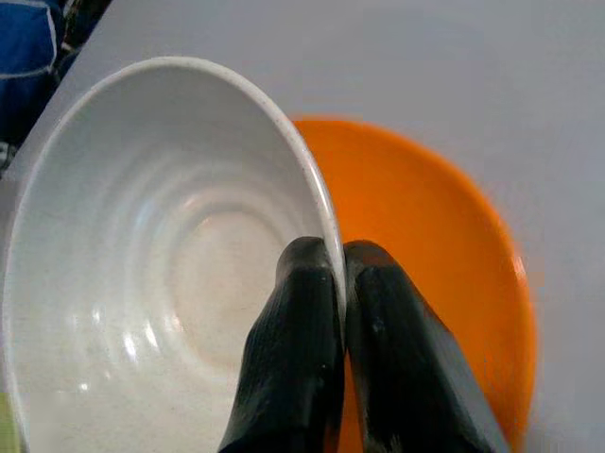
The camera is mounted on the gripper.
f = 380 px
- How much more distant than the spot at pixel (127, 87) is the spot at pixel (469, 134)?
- 2.0 inches
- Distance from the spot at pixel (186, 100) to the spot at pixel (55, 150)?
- 2.5 inches
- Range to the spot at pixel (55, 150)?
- 5.8 inches
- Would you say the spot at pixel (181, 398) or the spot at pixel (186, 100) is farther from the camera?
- the spot at pixel (181, 398)
